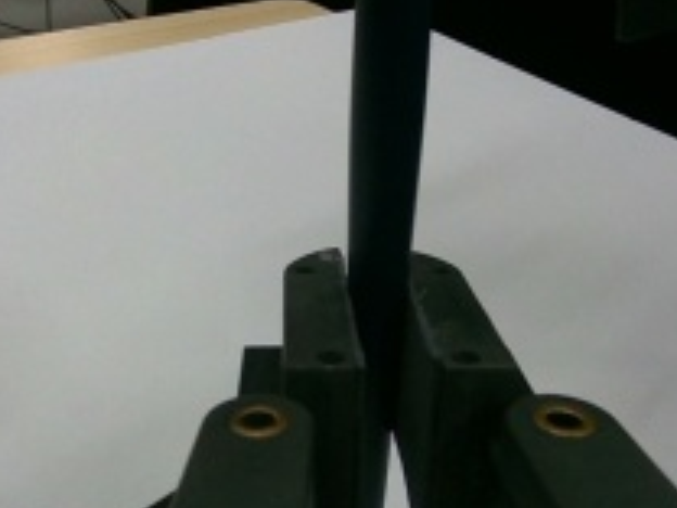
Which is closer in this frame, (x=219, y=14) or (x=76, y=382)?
(x=76, y=382)

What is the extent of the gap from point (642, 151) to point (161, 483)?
40.3 cm

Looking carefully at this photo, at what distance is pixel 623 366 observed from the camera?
0.301 meters

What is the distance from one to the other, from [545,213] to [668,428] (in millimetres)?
149

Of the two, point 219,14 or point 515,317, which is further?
point 219,14

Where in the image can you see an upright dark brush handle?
[385, 164]

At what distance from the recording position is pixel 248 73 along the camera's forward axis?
1.543 feet

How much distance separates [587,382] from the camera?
0.288 m

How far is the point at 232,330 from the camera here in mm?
272

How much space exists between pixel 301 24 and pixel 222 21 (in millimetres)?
80

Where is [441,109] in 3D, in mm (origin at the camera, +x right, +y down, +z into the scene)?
(69, -98, 483)

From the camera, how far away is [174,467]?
216mm

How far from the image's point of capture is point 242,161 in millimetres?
378

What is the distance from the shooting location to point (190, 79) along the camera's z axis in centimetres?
44.7

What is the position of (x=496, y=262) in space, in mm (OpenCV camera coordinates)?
(76, 4, 345)

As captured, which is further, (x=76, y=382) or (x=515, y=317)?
(x=515, y=317)

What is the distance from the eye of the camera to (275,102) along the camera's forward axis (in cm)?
44.5

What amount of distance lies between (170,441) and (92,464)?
2.5 cm
